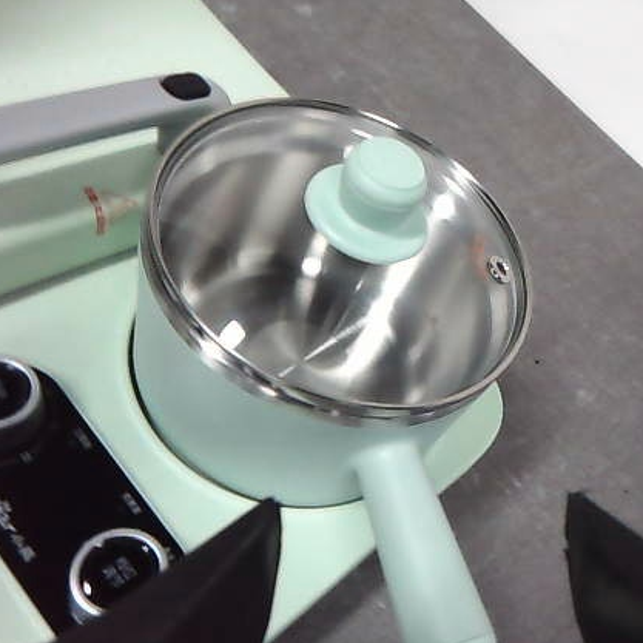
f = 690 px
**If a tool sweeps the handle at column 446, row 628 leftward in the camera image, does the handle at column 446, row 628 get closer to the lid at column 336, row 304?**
yes

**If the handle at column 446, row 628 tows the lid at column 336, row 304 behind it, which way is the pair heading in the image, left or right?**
right

